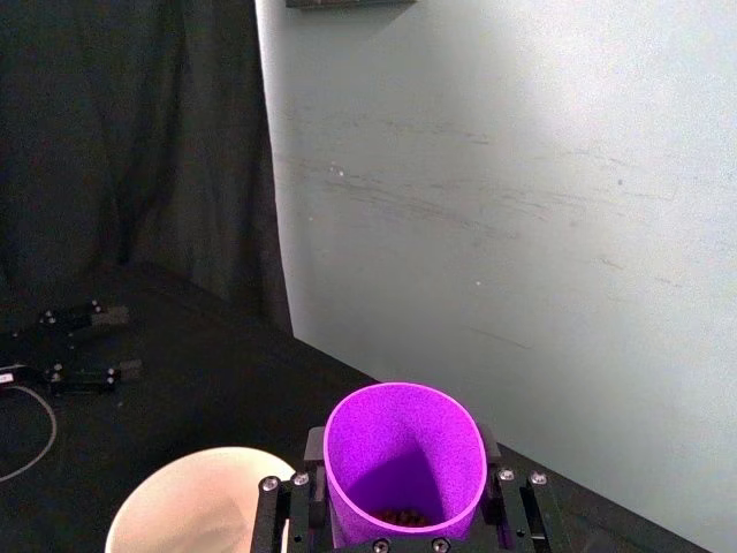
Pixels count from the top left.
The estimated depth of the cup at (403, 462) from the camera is 0.168 metres.
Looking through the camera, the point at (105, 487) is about 0.426 metres away.
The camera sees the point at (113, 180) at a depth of 0.839 metres.
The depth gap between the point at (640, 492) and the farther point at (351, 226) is 0.209 metres.
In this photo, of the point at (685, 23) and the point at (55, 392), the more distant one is the point at (685, 23).
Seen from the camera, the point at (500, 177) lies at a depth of 0.705 metres.
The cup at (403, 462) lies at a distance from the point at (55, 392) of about 0.381 metres.
